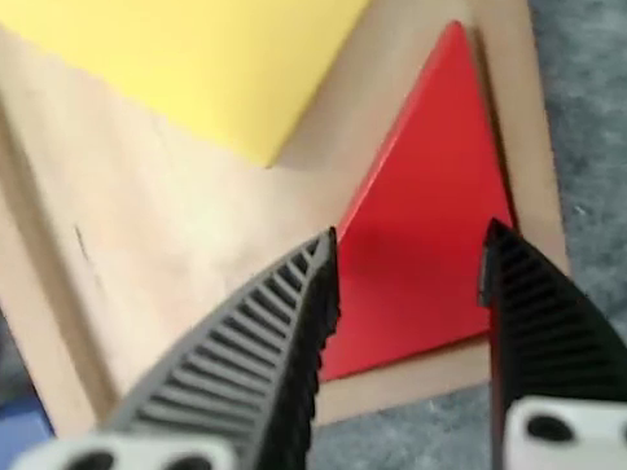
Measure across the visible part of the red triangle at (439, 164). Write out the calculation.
Real size ≈ 7.4 cm
Edges: (394, 361), (468, 42)
Apparent size = √((468 − 394)² + (361 − 42)²) = 327 px
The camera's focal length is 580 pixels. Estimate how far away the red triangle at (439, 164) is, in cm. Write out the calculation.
Distance from the camera = focal length × real size / apparent size = 580 × 7.4 / 327 = 13.1 cm
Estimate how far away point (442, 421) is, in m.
0.15
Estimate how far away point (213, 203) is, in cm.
13.1
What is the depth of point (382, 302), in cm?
13.3
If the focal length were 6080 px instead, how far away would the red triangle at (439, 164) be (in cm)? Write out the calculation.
Distance from the camera = focal length × real size / apparent size = 6080 × 7.4 / 327 = 137.6 cm
